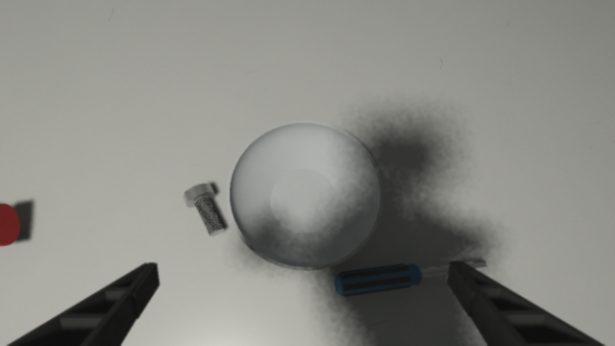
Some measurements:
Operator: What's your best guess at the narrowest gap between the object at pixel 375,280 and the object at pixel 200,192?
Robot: 0.091 meters
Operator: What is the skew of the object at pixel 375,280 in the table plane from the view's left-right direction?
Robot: 8 deg
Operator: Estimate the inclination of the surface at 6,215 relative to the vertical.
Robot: 0 deg
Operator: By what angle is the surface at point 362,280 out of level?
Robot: 7 deg
